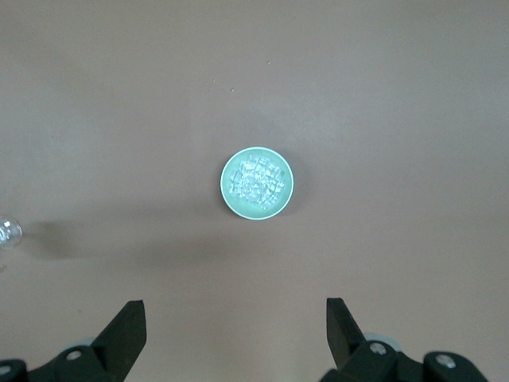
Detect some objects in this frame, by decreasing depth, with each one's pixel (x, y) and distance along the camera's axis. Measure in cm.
1. clear glass: [10, 231], 62.3 cm
2. mint green bowl: [242, 208], 59.8 cm

